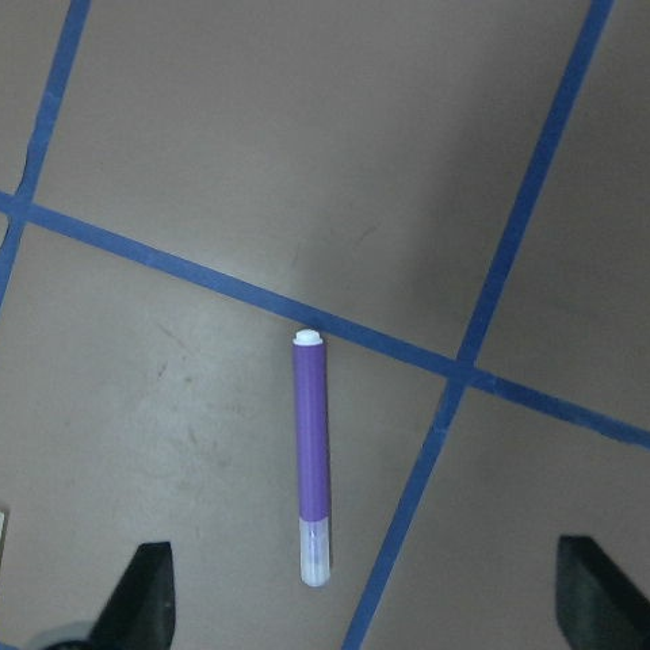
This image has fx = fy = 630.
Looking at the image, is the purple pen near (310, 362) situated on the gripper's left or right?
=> left
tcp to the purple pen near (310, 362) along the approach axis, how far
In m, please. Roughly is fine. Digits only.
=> 0.16
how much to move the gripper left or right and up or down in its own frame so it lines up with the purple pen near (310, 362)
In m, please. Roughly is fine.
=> left: 0.01, up: 0.02
